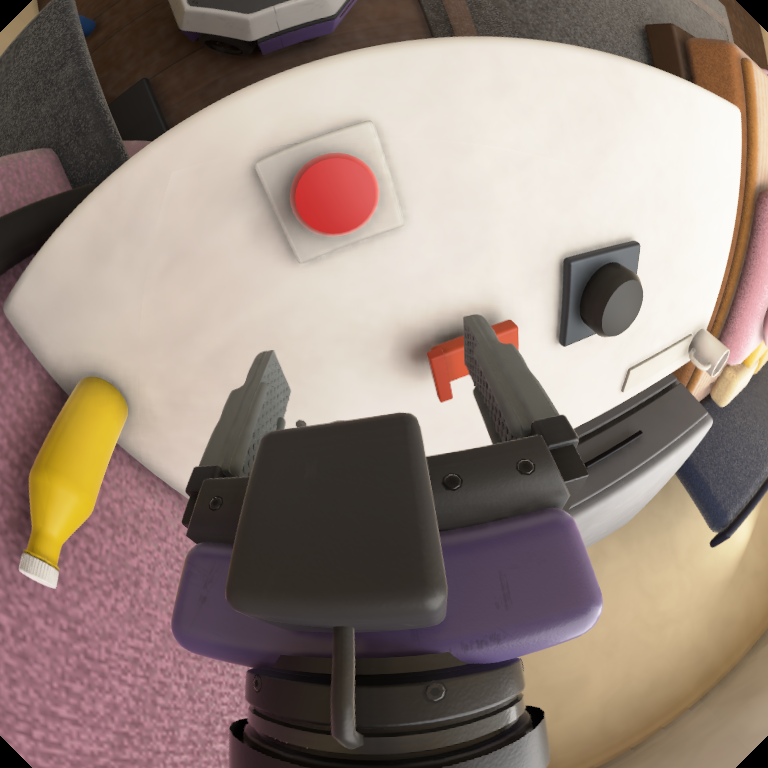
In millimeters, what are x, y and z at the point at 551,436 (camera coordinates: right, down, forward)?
(48, 15, 80)

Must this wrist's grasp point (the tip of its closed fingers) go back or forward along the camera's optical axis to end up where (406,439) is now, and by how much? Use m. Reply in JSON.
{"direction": "back", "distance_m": 0.106}

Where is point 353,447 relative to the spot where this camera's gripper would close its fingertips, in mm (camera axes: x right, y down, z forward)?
(2, 25, -106)

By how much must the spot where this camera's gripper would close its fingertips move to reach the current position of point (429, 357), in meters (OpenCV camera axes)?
(0.046, -0.008, 0.113)

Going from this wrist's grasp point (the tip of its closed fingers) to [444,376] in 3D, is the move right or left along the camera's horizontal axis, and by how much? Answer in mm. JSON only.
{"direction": "right", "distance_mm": 62}

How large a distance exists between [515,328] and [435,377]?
93 mm

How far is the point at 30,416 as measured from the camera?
0.587 ft

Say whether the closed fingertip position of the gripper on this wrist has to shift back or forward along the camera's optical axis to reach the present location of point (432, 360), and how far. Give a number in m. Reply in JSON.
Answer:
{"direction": "forward", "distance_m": 0.111}

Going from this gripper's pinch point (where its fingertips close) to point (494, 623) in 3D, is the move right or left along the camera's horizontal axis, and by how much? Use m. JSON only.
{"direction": "right", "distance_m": 0.026}

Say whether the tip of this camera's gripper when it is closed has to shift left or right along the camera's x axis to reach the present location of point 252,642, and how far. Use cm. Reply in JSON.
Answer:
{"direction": "left", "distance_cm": 1.9}

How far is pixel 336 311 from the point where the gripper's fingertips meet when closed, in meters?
0.13

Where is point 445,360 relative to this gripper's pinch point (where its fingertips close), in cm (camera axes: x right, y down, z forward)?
(6.1, -0.6, 11.5)

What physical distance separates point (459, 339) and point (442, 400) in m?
0.06

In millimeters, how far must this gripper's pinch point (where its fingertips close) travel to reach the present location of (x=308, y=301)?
130

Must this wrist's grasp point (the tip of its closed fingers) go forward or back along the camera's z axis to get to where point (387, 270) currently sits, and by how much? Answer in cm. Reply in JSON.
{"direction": "forward", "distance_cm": 9.9}

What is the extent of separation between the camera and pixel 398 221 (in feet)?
0.72

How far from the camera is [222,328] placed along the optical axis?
255 millimetres

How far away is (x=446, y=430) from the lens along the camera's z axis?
41.9 cm

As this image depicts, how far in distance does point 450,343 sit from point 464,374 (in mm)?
37

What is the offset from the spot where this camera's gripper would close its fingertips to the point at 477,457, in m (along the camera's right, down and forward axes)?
(0.029, 0.032, -0.086)
